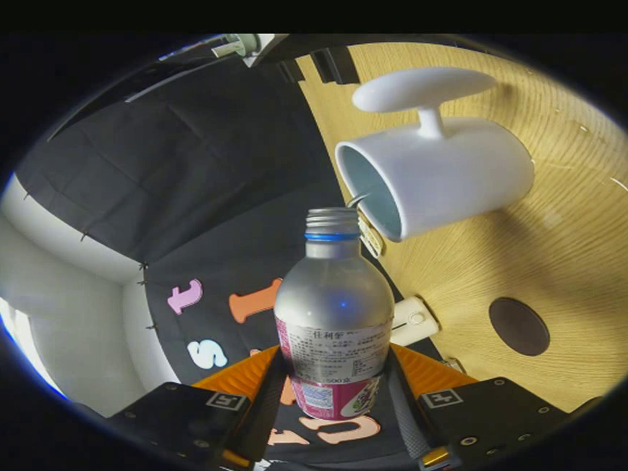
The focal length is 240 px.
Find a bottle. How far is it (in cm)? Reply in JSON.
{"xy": [336, 301], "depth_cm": 9.5}
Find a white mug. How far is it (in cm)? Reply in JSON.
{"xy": [438, 171], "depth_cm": 8.7}
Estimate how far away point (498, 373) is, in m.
0.270
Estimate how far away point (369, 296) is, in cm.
9.9
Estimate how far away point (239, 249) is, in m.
1.046
